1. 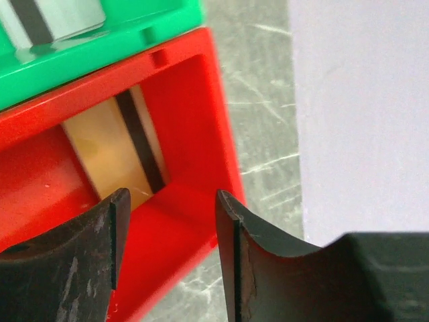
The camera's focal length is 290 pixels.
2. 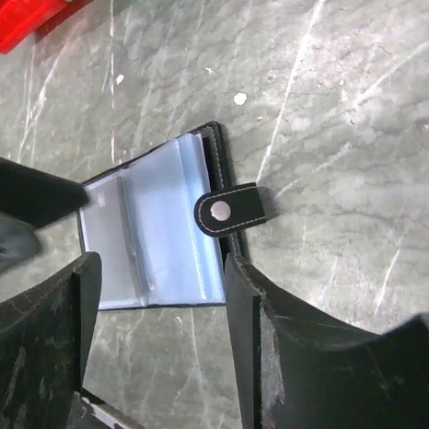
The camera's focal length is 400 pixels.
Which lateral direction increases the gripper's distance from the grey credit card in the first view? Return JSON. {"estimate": "right"}
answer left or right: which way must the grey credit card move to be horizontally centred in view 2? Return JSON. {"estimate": "right"}
